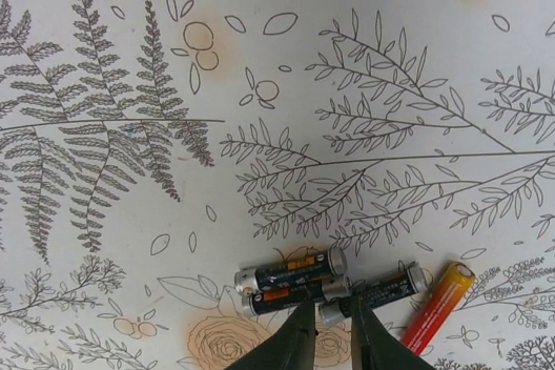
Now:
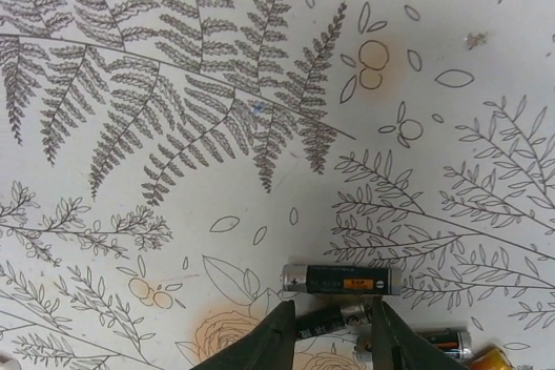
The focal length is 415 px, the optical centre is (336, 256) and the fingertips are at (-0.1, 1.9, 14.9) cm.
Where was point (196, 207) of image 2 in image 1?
[129, 239]
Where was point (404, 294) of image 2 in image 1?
[342, 245]
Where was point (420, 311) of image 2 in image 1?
[366, 255]
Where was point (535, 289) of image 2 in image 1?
[462, 192]
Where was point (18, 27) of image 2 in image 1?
out of view
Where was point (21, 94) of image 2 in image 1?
out of view
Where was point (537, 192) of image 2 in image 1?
[414, 98]
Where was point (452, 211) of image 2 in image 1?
[344, 150]
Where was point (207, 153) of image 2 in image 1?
[113, 188]
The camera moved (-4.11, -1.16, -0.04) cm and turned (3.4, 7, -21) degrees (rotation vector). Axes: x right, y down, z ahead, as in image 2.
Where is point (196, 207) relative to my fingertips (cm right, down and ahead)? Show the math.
In image 1: (129, 239)
Lens distortion: small
Corrected for the turn = (129, 239) rotated by (-3.4, -7, 21) degrees = (81, 175)
Parallax in x = 81 - 196 = -115 px
Pixels from centre = 81 - 336 = -255 px
Depth = (focal length · move right - pixels from centre · move ahead) / parallax = (415 · (-4.11) - (-255) · (-0.04)) / (-115) = (-1705.65 - 10.2) / (-115) = -1715.85 / (-115) = 14.9 cm
Right of the camera = (x - centre x) · depth / focal length = (196 - 336) · 14.9 / 415 = -5.0 cm
Down from the camera = (y - centre y) · depth / focal length = (207 - 256) · 14.9 / 415 = -1.8 cm
From the fingertips = (right, down, depth) - fingertips = (-5.0, -1.8, 14.9) - (-0.1, 1.9, 14.9) = (-4.9, -3.7, 0.0) cm
Would the fingertips close on that exact spot? no
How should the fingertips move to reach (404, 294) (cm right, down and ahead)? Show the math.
In image 1: (342, 245)
Lens distortion: small
Corrected for the turn = (342, 245) rotated by (-3.4, -7, 21) degrees = (291, 263)
Parallax in x = 291 - 404 = -113 px
Pixels from centre = 291 - 336 = -45 px
Depth = (focal length · move right - pixels from centre · move ahead) / parallax = (415 · (-4.11) - (-45) · (-0.04)) / (-113) = (-1705.65 - 1.8) / (-113) = -1707.45 / (-113) = 15.1 cm
Right of the camera = (x - centre x) · depth / focal length = (404 - 336) · 15.1 / 415 = 2.5 cm
Down from the camera = (y - centre y) · depth / focal length = (294 - 256) · 15.1 / 415 = 1.4 cm
From the fingertips = (right, down, depth) - fingertips = (2.5, 1.4, 15.1) - (-0.1, 1.9, 14.9) = (2.6, -0.5, 0.2) cm
Would the fingertips close on that exact spot? maybe
